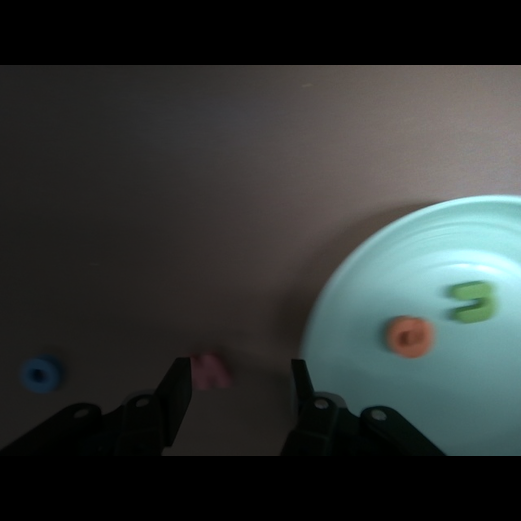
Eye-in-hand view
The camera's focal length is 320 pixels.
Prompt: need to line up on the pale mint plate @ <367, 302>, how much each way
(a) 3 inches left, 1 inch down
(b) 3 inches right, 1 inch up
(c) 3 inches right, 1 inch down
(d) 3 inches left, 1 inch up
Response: b

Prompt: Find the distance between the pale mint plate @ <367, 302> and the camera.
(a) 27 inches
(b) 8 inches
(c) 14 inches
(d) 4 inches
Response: b

